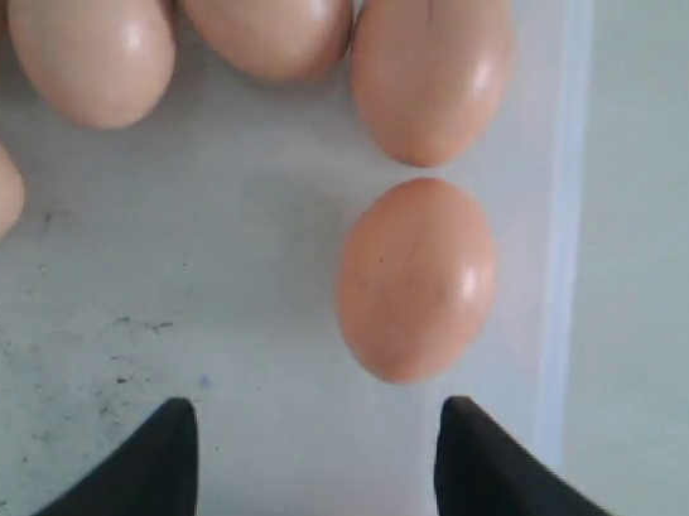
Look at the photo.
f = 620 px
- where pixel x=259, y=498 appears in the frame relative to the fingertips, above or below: below
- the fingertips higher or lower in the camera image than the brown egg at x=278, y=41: lower
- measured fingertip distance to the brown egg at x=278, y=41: 94 mm
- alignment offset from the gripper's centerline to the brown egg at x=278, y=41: left by 9 mm and up by 72 mm
